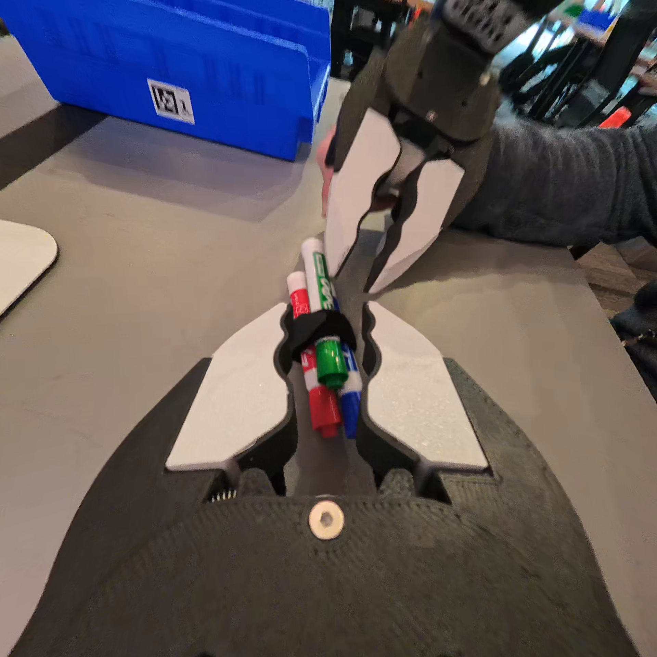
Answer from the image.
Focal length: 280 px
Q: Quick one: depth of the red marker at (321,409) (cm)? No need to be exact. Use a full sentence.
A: From where the picture was taken, the red marker at (321,409) is about 16 centimetres away.
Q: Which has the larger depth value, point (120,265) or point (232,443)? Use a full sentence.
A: Measured from the camera, the farther of point (120,265) and point (232,443) is point (120,265).
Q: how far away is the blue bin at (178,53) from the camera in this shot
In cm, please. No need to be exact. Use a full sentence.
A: The blue bin at (178,53) lies at roughly 25 centimetres from the camera.
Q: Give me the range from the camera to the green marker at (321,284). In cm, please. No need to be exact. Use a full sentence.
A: Relative to the camera, the green marker at (321,284) sits at a depth of 19 centimetres.
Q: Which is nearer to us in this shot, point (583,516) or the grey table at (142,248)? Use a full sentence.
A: For point (583,516) versus the grey table at (142,248), closer to the camera is point (583,516).
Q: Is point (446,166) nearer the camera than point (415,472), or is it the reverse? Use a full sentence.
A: For point (446,166) versus point (415,472), closer to the camera is point (415,472).
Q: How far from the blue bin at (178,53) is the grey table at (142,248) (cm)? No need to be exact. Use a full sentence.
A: The estimated distance from the blue bin at (178,53) to the grey table at (142,248) is 19 centimetres.
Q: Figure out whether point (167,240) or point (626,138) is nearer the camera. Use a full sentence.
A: Checking point (626,138) against point (167,240), the one with less depth is point (167,240).
